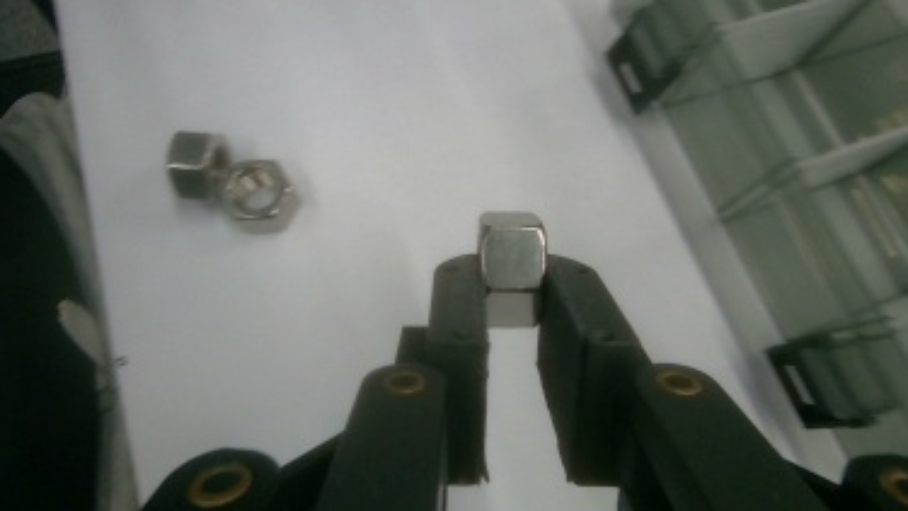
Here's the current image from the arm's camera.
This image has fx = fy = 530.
Input: Could you tell me whether the shiny hexagonal nut at pixel (x=257, y=190) would fit into a gap 1 cm wide?
a. No b. Yes
Output: a
Input: Using depth, how far is the large nut at pixel (x=514, y=243) from the shiny hexagonal nut at pixel (x=257, y=190)?
a. 23.3 cm b. 11.1 cm
Output: b
Input: Who is nearer to the camera, the large nut at pixel (x=514, y=243) or the shiny hexagonal nut at pixel (x=257, y=190)?
a. the shiny hexagonal nut b. the large nut
Output: b
